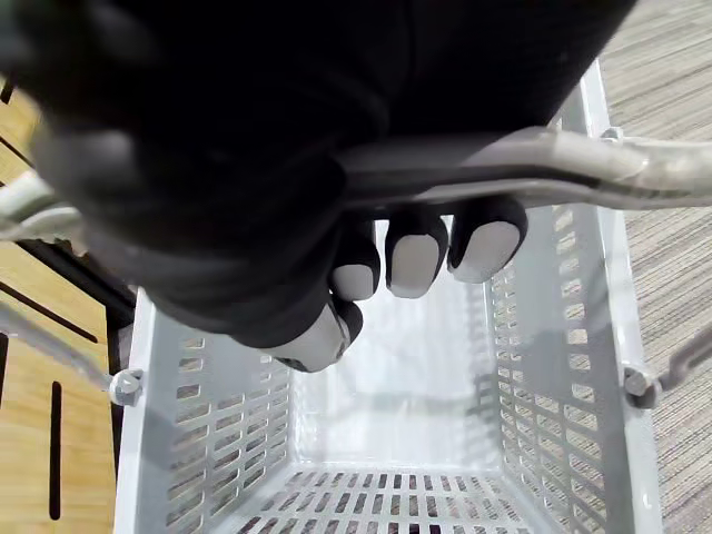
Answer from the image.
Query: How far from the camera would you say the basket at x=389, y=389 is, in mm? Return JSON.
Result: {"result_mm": 338}
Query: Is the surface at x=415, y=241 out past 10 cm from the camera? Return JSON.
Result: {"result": false}
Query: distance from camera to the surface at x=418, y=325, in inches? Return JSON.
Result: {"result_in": 13.7}
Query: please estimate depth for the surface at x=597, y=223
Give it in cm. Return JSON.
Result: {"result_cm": 15.5}
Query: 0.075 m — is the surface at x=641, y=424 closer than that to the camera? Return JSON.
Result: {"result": false}
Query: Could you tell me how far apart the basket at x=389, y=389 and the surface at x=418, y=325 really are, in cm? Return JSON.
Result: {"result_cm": 7.1}
